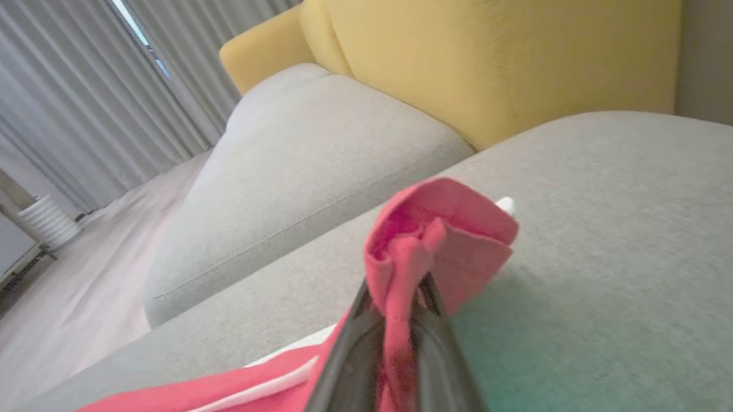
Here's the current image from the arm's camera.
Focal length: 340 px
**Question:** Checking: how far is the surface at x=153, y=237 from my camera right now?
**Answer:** About 188.2 centimetres

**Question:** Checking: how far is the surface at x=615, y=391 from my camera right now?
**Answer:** About 11.6 centimetres

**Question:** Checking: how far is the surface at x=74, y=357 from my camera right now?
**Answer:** About 117.0 centimetres

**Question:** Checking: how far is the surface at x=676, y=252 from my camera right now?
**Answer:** About 15.4 centimetres

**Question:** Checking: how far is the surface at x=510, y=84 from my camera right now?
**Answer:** About 43.3 centimetres

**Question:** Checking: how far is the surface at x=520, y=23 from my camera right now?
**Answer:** About 39.4 centimetres

